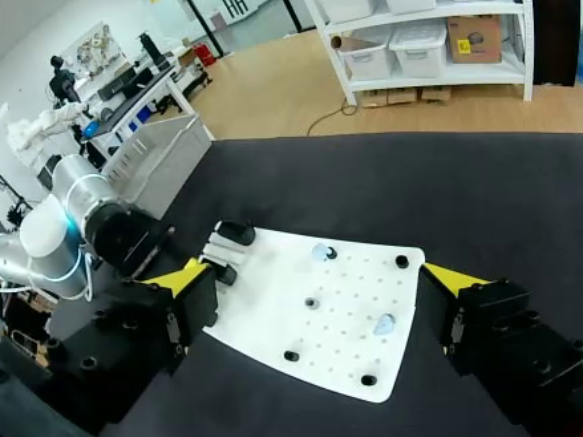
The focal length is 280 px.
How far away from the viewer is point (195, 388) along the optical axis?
0.29 m

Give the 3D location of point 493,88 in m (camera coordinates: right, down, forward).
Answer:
(1.191, -0.733, 1.212)

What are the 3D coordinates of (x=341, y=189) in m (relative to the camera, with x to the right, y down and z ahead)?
(0.066, -0.038, 0.361)

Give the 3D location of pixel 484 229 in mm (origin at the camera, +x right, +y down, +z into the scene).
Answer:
(194, 19, 239)

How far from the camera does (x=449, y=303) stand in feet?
0.24

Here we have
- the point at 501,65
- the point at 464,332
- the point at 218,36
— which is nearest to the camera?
the point at 464,332

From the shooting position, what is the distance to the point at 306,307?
288mm

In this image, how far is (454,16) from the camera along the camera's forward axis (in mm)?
978

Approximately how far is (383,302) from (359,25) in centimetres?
144.2

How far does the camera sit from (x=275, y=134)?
1.93 metres

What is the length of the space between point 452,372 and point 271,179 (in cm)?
36.1

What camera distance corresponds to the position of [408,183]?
0.32 meters

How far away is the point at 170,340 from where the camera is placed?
0.258 ft

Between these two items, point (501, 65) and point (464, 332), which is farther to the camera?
point (501, 65)

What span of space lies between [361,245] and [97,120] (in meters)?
2.45

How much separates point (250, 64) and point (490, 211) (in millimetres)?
3522

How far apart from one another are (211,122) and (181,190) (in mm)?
2267

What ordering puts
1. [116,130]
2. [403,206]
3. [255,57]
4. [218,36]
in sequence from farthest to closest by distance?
[218,36] > [255,57] > [116,130] > [403,206]

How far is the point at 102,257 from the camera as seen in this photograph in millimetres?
293

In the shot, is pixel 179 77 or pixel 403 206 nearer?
pixel 403 206

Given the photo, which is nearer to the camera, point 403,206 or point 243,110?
point 403,206

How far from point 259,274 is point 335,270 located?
9.6 centimetres

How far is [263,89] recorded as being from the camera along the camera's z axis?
8.108 feet
